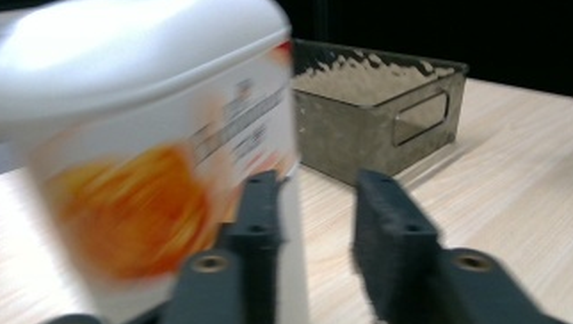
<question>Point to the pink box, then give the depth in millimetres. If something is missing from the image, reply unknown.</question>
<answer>unknown</answer>
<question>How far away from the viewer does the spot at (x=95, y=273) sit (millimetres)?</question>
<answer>97 mm.</answer>
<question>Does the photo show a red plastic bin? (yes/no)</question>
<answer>No.</answer>
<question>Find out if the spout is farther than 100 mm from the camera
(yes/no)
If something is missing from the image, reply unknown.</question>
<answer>unknown</answer>
